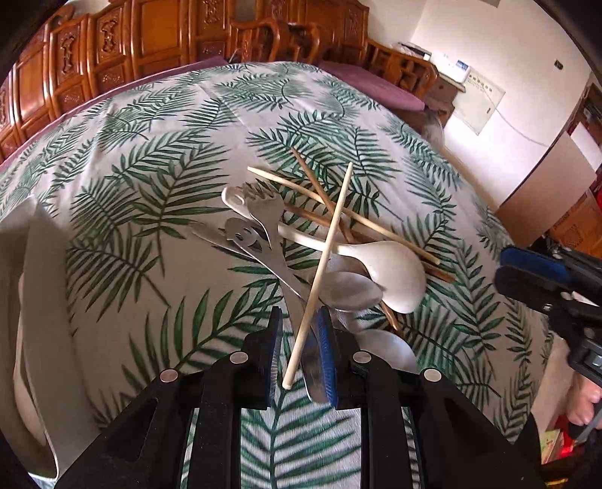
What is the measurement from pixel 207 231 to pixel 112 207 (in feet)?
0.337

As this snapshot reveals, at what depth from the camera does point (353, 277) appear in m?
0.147

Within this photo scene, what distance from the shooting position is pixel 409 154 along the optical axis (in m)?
0.276

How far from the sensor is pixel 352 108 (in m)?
0.323

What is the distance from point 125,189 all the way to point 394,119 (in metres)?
0.419

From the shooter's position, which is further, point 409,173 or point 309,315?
point 409,173

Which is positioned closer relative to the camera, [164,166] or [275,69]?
[164,166]

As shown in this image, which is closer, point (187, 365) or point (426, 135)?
point (187, 365)

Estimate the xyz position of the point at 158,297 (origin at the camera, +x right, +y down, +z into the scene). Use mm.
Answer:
(-92, 27, 127)

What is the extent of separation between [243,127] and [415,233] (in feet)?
0.722

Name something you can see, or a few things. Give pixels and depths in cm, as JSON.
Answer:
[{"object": "leaf-print worktop", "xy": [151, 188], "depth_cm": 16.9}, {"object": "darker chopsticks", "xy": [323, 196], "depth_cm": 18.2}, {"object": "pale chopstick", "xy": [323, 263], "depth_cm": 14.8}, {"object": "steel handle", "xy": [294, 310], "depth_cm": 14.2}, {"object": "white spoon", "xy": [395, 275], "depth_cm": 14.5}]

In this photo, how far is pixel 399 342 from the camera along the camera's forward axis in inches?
5.25

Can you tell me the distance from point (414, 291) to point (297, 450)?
0.420ft

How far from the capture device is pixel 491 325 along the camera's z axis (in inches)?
6.36

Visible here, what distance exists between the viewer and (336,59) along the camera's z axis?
943 mm

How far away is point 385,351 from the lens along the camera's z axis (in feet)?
0.430

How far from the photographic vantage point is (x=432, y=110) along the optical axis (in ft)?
3.636

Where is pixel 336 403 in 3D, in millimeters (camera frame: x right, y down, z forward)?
(12, 47, 63)
